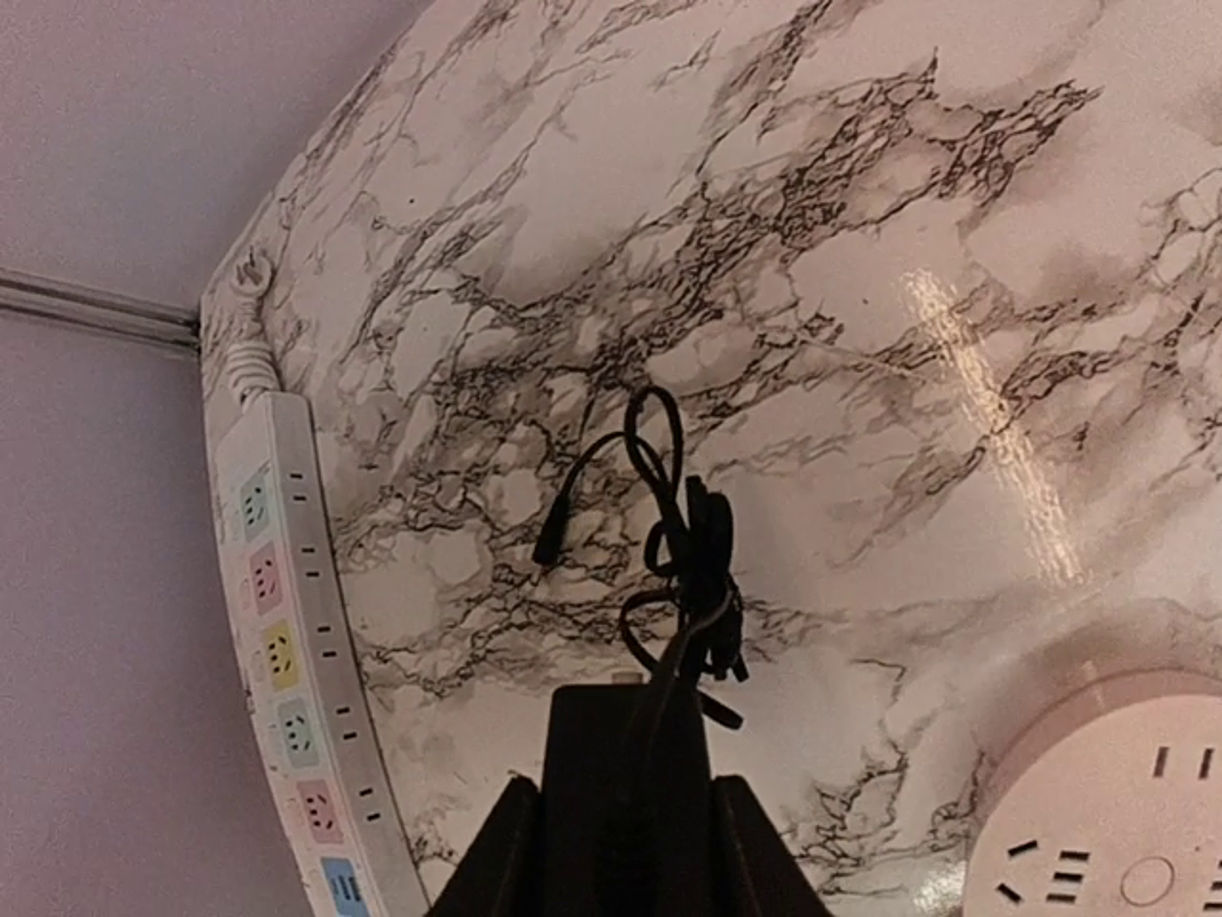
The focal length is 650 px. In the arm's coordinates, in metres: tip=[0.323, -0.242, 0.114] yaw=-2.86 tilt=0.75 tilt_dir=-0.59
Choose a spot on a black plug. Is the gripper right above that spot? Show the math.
Black plug: pixel (621, 717)
Where the gripper would land: (812, 680)
Error right in the picture ≈ -0.001 m
Error up in the picture ≈ 0.015 m, after correcting for the viewing angle (in raw pixels, the point is below the landing spot)
Picture right, in the arm's axes = (cos(yaw), sin(yaw)) = (cos(-2.86), sin(-2.86)) = (-0.961, -0.278)
Picture up, in the arm's axes = (-sin(yaw), cos(yaw)) = (0.278, -0.961)
Move = error right × picture right + error up × picture up = -0.001 × (-0.961, -0.278) + 0.015 × (0.278, -0.961) = (0.005, -0.014) m
Target = tip + move = (0.323, -0.242) + (0.005, -0.014) = (0.328, -0.256) m
Length of the move = √(0.005² + (-0.014)²) = 0.015 m
Lined up (within 0.02 m)? 0.015 < 0.02, so yes
